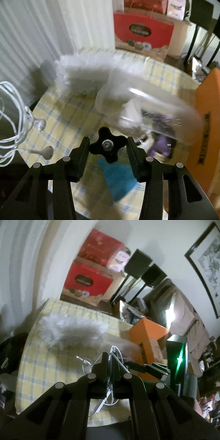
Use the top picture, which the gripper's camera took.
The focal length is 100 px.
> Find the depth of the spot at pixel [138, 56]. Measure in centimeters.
Approximately 25.0 cm
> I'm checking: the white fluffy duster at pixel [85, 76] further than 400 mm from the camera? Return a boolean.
False
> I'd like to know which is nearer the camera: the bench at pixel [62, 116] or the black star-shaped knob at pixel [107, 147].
The black star-shaped knob
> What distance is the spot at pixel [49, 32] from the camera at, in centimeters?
Approximately 22.5 cm
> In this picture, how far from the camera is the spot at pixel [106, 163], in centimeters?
Approximately 15.2 cm
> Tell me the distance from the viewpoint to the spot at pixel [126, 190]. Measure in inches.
Approximately 5.1 in
